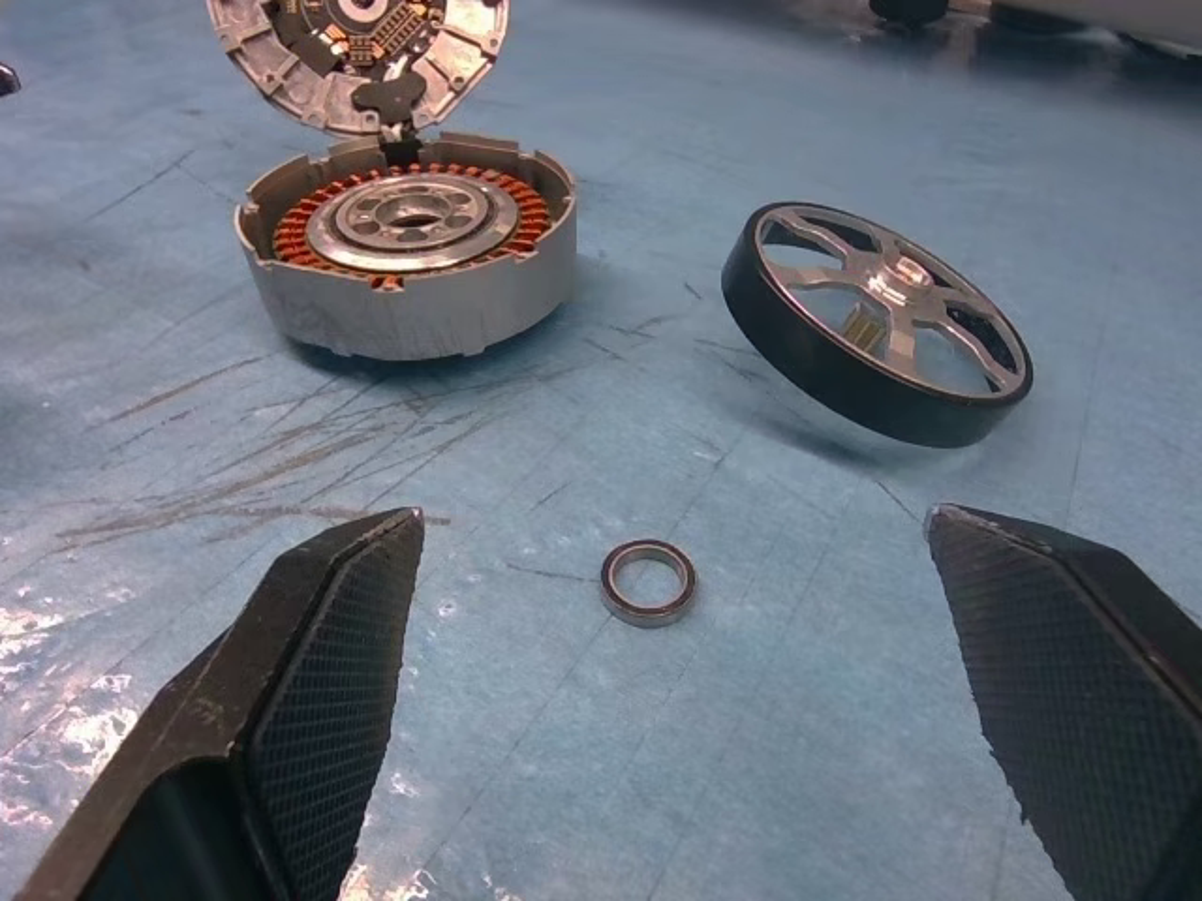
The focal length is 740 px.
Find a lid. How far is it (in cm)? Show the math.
Position in the image: (352, 66)
Edge pixels: (241, 69), (491, 69)
Span in pixels = 491 - 241 = 250 px
Physical span ≈ 8.1 cm
Distance from the camera = focal length × physical span / span in pixels = 740 × 8.1 / 250 = 24.0 cm
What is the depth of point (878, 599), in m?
0.161
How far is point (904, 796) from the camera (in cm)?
13.1
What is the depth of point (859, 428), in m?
0.201
